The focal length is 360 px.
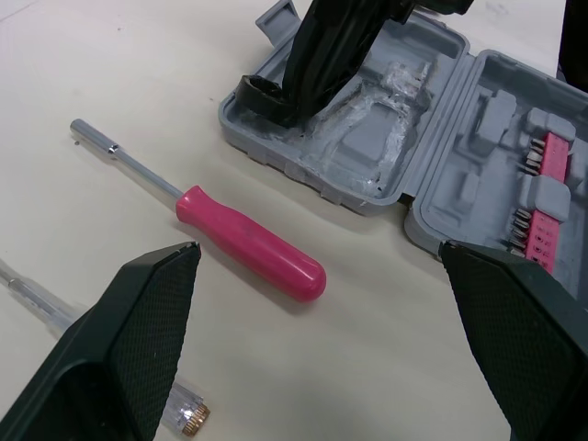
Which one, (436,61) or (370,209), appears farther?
(436,61)

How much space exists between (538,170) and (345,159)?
0.130 m

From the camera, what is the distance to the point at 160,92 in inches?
9.73

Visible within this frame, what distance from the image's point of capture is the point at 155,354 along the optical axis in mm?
73

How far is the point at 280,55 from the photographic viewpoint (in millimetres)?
250

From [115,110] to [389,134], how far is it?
17.8 cm

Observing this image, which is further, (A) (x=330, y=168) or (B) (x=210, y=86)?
(B) (x=210, y=86)

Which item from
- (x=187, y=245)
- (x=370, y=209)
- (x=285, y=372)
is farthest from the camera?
(x=370, y=209)

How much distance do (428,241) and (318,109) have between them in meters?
0.096

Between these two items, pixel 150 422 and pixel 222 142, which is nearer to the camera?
pixel 150 422

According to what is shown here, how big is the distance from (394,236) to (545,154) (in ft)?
0.406

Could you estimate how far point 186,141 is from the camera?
0.228 meters

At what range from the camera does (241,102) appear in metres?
0.210

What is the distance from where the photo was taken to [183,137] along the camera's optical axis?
0.754 ft

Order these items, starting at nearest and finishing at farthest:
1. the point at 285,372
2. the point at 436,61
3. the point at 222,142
the point at 285,372, the point at 222,142, the point at 436,61

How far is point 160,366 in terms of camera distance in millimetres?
75

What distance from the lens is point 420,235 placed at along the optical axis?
0.198 m

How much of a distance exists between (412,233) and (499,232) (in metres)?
0.054

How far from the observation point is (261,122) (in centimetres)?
22.6

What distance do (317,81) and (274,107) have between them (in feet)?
0.092

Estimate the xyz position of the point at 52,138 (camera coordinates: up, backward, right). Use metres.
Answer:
(0.050, -0.218, -0.143)

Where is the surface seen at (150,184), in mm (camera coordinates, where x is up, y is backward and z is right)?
(21, -207, -80)

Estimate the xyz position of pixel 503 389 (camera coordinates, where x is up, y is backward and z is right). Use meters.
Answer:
(-0.034, -0.072, 0.043)
